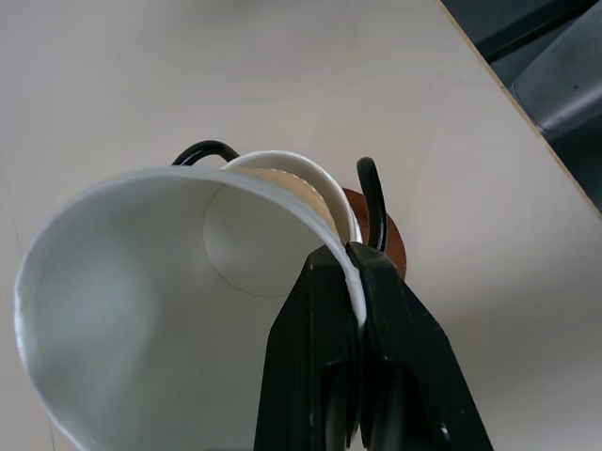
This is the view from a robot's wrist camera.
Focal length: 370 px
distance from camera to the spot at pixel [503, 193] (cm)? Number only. 22.2
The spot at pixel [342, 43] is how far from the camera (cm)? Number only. 26.6
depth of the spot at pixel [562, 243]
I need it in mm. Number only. 209
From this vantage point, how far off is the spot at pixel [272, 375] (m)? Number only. 0.058
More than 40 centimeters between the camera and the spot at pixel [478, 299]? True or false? false
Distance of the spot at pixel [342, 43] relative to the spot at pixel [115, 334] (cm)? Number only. 24.6
